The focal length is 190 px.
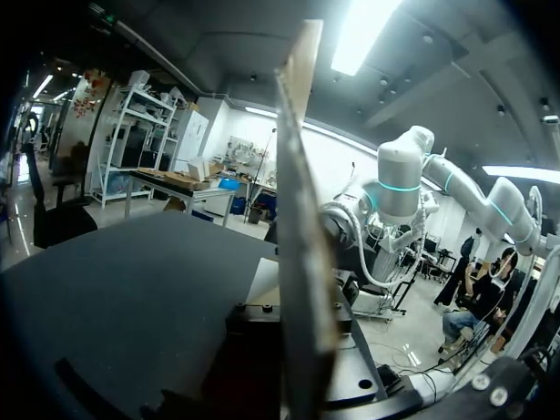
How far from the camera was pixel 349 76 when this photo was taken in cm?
275.4

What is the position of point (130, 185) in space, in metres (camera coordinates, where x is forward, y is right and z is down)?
(1.291, -1.304, -0.233)

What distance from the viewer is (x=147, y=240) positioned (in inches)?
16.65

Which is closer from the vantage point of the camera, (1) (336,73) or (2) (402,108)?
(2) (402,108)

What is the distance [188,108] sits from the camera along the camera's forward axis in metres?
3.007

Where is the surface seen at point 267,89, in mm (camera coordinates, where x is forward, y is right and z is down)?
(4017, -337, -2940)

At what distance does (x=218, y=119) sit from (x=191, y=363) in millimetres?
4752

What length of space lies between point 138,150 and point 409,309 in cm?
446.3

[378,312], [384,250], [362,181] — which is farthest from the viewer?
[384,250]

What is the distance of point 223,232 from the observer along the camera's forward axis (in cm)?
67.9

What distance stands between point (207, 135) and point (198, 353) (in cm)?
451.4

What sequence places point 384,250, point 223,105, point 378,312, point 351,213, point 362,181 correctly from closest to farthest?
point 351,213 < point 362,181 < point 378,312 < point 384,250 < point 223,105

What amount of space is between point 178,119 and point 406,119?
4.726 metres

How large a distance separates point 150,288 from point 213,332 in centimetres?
14.6

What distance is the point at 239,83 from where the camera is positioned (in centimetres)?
396.5

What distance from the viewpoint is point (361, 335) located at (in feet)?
1.023

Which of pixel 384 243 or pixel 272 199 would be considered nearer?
pixel 384 243

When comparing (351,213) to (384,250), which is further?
(384,250)

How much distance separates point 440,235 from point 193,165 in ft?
18.981

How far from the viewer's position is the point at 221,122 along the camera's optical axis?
14.121ft

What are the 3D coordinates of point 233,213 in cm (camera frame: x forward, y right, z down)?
(403.1, -99.4, 7.3)

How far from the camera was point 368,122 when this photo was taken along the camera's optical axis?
377.7cm

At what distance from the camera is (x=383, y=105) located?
112.95 inches
